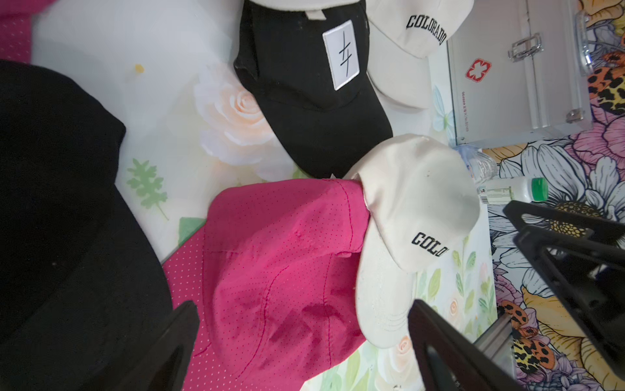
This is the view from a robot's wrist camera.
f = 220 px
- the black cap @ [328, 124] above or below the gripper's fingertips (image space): above
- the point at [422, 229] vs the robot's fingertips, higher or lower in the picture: higher
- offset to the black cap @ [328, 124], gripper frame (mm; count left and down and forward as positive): -25, -39, 184
